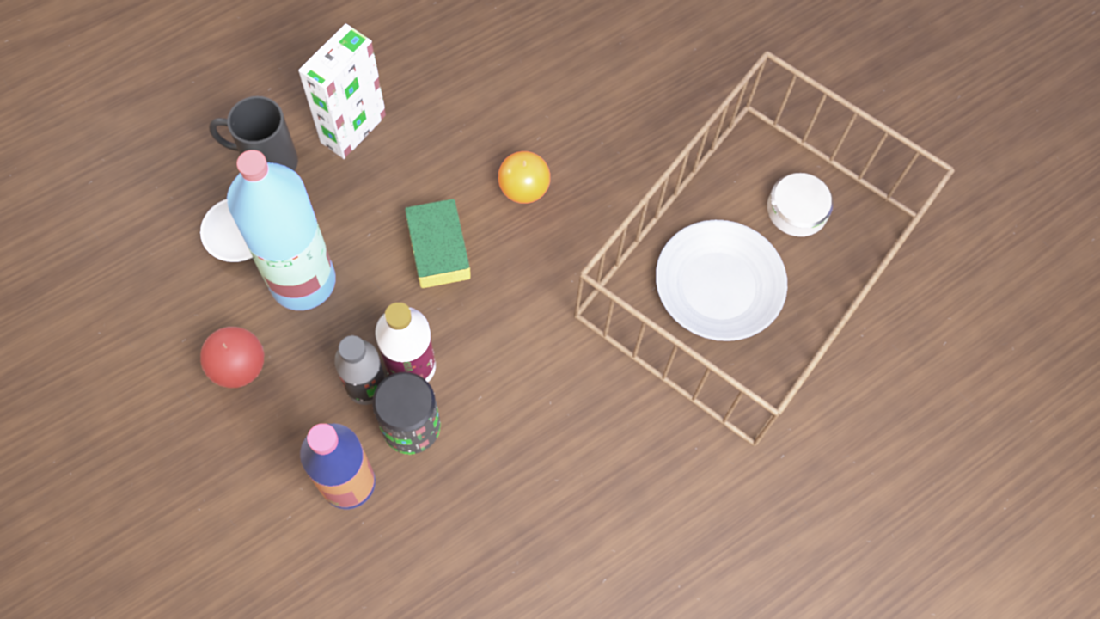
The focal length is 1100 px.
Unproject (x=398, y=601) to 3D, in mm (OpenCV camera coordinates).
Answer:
(-181, 349, 1317)

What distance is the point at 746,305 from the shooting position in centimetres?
147.4

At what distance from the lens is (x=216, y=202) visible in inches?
59.45

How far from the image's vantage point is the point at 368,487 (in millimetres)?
1331

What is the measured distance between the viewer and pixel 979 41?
5.426 ft

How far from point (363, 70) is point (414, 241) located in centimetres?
23.2

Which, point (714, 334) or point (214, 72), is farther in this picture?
point (214, 72)

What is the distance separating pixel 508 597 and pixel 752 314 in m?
0.49

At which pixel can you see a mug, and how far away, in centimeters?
[258,126], 151.0 centimeters

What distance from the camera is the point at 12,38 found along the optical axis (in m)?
1.60

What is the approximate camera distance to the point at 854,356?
1455 mm

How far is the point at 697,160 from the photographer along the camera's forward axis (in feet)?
4.95

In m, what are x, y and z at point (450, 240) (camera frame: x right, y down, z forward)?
(-0.131, -0.091, 1.458)

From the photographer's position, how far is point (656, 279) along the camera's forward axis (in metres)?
1.46

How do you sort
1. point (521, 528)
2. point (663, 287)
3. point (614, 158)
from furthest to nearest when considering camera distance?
1. point (614, 158)
2. point (663, 287)
3. point (521, 528)

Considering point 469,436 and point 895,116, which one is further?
point 895,116

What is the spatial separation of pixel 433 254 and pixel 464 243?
43 millimetres

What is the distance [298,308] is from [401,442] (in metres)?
0.25
